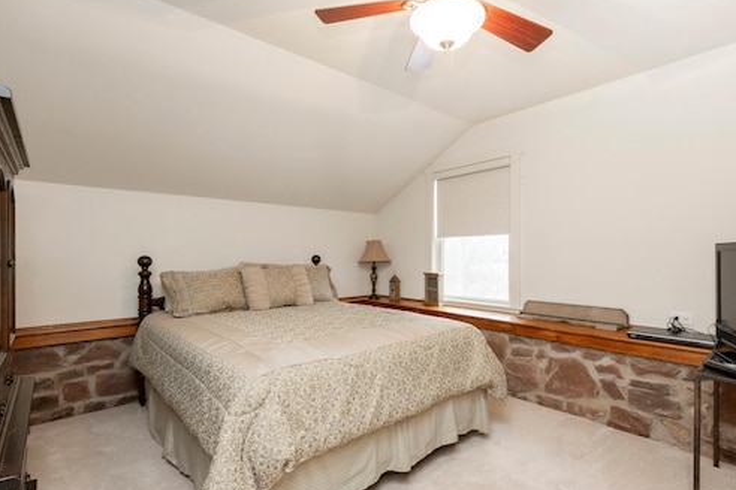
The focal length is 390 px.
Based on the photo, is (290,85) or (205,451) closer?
(205,451)

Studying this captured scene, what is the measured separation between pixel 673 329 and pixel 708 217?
30.0 inches

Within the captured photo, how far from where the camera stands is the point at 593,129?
3009mm

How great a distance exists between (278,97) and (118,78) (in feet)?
3.21

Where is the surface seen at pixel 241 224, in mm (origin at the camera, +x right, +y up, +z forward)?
(-1234, 193, 3856)

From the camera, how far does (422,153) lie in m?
4.02

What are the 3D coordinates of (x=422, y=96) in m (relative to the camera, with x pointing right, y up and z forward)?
(0.45, 1.22, 3.21)

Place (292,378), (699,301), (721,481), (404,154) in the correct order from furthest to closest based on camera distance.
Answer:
(404,154), (699,301), (721,481), (292,378)

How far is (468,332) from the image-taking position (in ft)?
8.04

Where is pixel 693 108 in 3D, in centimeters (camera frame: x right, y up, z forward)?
(216, 90, 255)

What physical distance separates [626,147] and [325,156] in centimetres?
242

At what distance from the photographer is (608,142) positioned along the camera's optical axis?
2.93 meters

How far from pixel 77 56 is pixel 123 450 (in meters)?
2.31

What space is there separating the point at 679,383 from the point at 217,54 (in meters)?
3.50

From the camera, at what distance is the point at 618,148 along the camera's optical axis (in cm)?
288

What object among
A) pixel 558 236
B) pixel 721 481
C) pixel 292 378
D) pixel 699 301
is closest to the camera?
pixel 292 378

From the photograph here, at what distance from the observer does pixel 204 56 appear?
96.0 inches

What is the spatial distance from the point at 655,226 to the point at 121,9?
3.53 meters

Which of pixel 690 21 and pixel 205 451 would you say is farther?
pixel 690 21

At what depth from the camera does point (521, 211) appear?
3407 millimetres

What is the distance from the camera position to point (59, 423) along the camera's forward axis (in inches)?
108

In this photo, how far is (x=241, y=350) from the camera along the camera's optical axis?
1.90 metres
